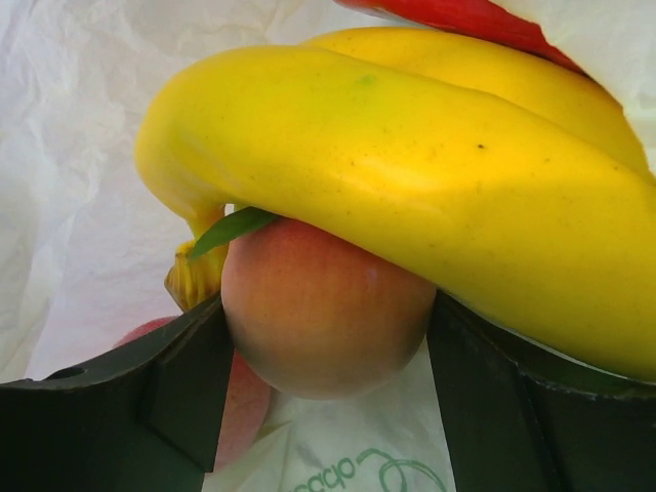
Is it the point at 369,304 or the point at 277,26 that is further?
the point at 277,26

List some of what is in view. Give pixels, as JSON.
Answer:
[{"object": "red fruit", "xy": [461, 15]}]

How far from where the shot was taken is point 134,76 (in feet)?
0.97

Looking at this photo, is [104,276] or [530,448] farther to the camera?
[104,276]

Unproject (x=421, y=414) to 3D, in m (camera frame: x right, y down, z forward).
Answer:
(0.034, 0.064, 0.159)

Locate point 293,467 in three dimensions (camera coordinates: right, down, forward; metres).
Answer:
(-0.021, 0.104, 0.193)

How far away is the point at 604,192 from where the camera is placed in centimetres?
6.6

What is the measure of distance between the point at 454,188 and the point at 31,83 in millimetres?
505

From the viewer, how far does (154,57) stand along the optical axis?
0.926ft

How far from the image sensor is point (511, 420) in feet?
0.25

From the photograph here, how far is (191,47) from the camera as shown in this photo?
258 millimetres

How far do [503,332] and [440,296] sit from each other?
0.112 ft

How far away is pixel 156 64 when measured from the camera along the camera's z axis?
28.0cm

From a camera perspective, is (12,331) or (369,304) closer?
(369,304)

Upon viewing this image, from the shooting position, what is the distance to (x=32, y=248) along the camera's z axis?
38.5 centimetres

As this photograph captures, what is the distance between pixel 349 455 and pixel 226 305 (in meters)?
0.10

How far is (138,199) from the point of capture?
28.3 centimetres
